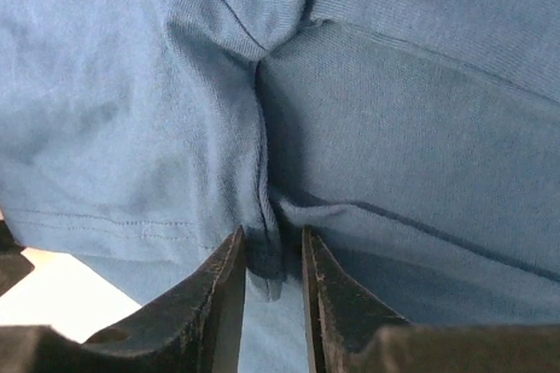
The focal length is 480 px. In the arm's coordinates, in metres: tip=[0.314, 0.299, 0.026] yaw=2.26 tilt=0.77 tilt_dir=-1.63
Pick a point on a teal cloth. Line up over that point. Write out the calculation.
Teal cloth: at (266, 239)
Going straight down, the gripper lands at: (273, 243)
Gap right in the picture ≈ -0.002 m
Gap up in the picture ≈ 0.003 m
Picture right, in the arm's axes = (cos(yaw), sin(yaw)) = (cos(2.26), sin(2.26)) = (-0.636, 0.772)
Picture up, in the arm's axes = (-sin(yaw), cos(yaw)) = (-0.772, -0.636)
Move = gap right × picture right + gap up × picture up = -0.002 × (-0.636, 0.772) + 0.003 × (-0.772, -0.636) = (-0.001, -0.003) m
Goal = tip + move = (0.314, 0.299) + (-0.001, -0.003) = (0.313, 0.296) m
Distance to move = √((-0.001)² + (-0.003)²) = 0.003 m
Already lined up (within 0.02 m)? 0.003 < 0.02, so yes
